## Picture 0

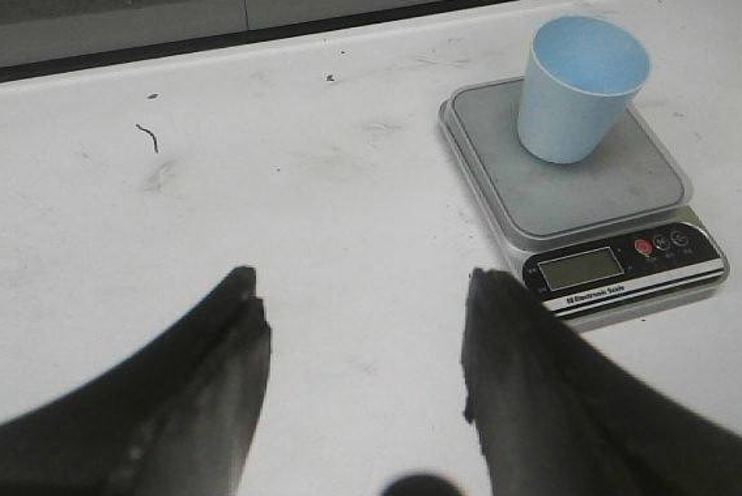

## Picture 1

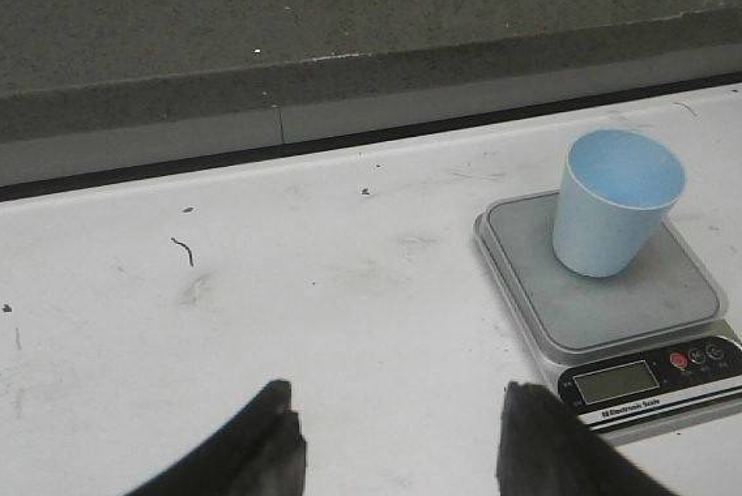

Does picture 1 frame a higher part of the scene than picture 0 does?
yes
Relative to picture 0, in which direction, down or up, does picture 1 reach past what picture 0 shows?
up
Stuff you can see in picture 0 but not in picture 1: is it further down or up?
down
